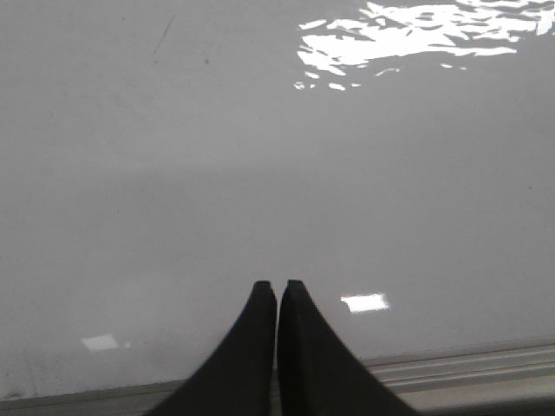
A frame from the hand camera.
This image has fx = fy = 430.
**Question:** So how far away from us is point column 294, row 249 in this picture in meters?
**Answer:** ~0.153 meters

**Question:** nearer the camera? point column 434, row 125 or point column 289, row 320
**Answer:** Point column 289, row 320

**Question:** what depth is point column 59, row 313 at
Answer in meters.
**Answer:** ~0.157 meters

